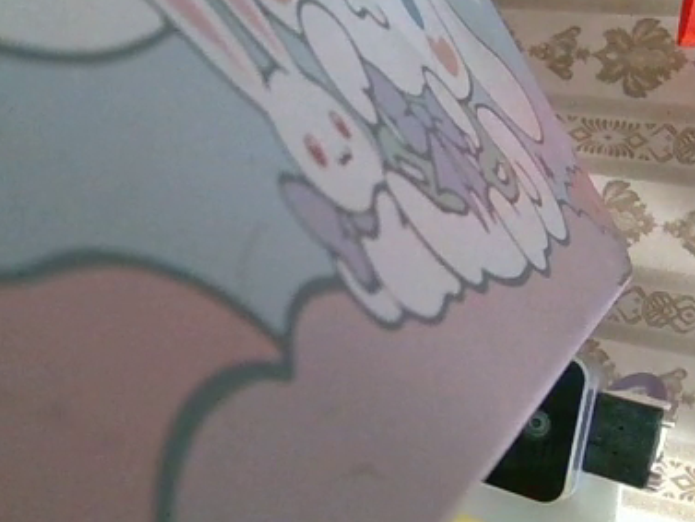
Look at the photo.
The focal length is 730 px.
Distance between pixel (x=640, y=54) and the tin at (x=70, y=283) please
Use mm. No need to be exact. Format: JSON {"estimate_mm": 684}
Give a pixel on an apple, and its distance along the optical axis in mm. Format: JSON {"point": null, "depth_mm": null}
